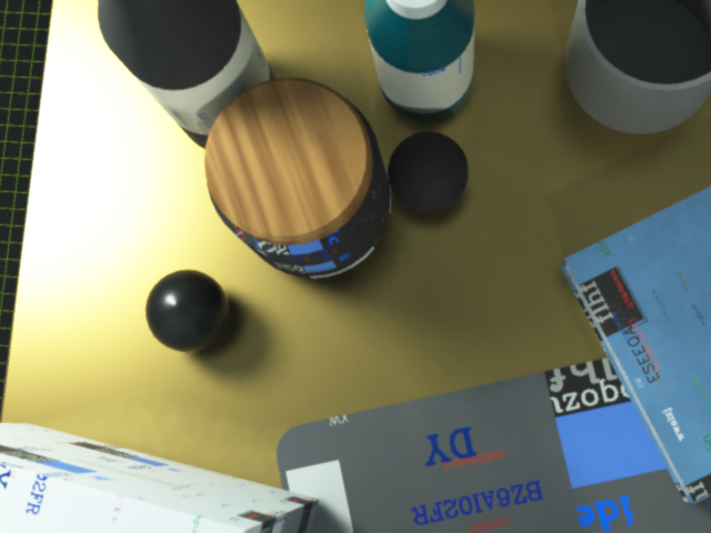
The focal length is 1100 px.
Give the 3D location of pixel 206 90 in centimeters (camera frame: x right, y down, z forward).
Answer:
(-6.9, -8.2, 51.3)

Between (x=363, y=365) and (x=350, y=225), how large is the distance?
10.4cm

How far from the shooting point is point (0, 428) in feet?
1.762

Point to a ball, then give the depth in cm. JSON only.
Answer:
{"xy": [187, 310], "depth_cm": 56.2}

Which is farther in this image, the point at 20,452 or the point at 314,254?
the point at 314,254

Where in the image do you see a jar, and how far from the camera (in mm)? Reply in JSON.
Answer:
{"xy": [298, 177], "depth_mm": 506}

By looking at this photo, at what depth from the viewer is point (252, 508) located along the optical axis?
1.511 ft

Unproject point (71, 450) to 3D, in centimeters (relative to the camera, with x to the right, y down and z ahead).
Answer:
(-13.2, 8.5, 51.5)

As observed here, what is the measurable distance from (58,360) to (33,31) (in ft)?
3.746

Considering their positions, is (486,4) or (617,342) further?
(486,4)

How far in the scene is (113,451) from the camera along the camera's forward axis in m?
0.563

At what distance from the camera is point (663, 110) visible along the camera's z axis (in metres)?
0.555

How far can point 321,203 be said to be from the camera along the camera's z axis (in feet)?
1.651

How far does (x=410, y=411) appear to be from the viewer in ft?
1.921

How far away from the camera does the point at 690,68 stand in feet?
1.957

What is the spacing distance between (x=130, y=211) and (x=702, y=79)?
312 mm

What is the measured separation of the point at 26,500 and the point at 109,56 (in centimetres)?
31.5

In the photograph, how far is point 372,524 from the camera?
0.578 m
